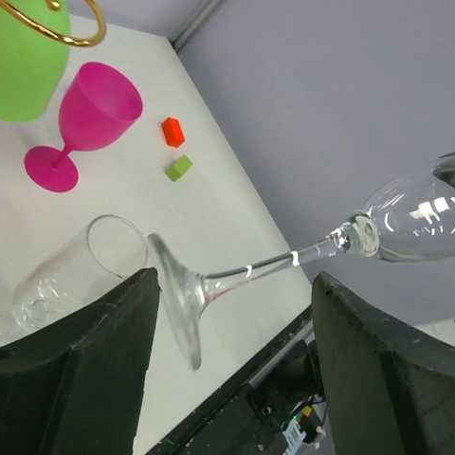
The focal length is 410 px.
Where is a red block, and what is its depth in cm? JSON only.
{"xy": [172, 132], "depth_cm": 77.1}
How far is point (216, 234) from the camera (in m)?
0.75
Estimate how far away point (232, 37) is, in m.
0.95
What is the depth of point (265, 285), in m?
0.78
